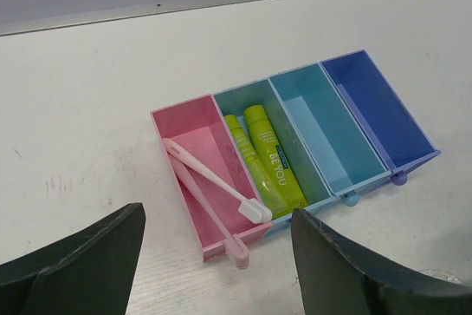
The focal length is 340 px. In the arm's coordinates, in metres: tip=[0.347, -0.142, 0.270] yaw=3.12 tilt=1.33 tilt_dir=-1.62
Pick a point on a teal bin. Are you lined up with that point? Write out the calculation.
Teal bin: at (250, 97)
Spot straight below the gripper: (196, 287)
Error right in the image ≈ 0.053 m
Error up in the image ≈ 0.222 m
Image right, in the arm's axes = (cos(yaw), sin(yaw)) = (cos(3.12), sin(3.12)) = (-1.000, 0.022)
Image up, in the arm's axes = (-sin(yaw), cos(yaw)) = (-0.022, -1.000)
Move = error right · image right + error up · image up = 0.053 · (-1.000, 0.022) + 0.222 · (-0.022, -1.000) = (-0.058, -0.221) m
Goal = tip + move = (0.347, -0.142) + (-0.058, -0.221) = (0.289, -0.363) m
Distance to move = √((-0.058)² + (-0.221)²) = 0.228 m
Lined up (within 0.02 m)? 0.228 ≥ 0.02, so no
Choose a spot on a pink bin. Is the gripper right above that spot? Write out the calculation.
Pink bin: at (200, 132)
Spot straight below the gripper: (196, 287)
Error right in the image ≈ -0.006 m
Error up in the image ≈ 0.193 m
Image right, in the arm's axes = (cos(yaw), sin(yaw)) = (cos(3.12), sin(3.12)) = (-1.000, 0.022)
Image up, in the arm's axes = (-sin(yaw), cos(yaw)) = (-0.022, -1.000)
Move = error right · image right + error up · image up = -0.006 · (-1.000, 0.022) + 0.193 · (-0.022, -1.000) = (0.002, -0.193) m
Goal = tip + move = (0.347, -0.142) + (0.002, -0.193) = (0.349, -0.335) m
Distance to move = √(0.002² + (-0.193)²) = 0.193 m
Lined up (within 0.02 m)? 0.193 ≥ 0.02, so no
